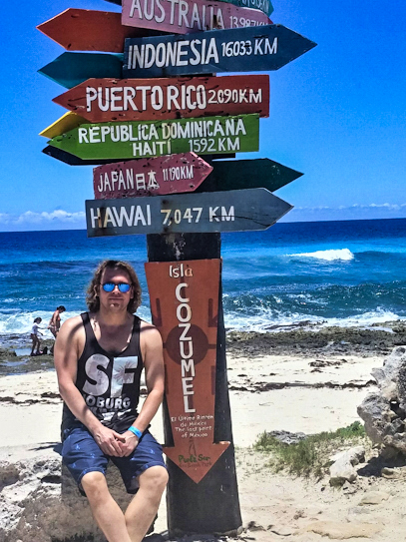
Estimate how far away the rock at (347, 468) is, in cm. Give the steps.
Edges: (350, 447), (350, 483)
True size ≈ 29.4 cm
Apparent size = 483 - 447 = 36 px
Focal length ≈ 620 px
Depth = focal length * true size / apparent size = 620 * 29.4 / 36 = 506.3 cm
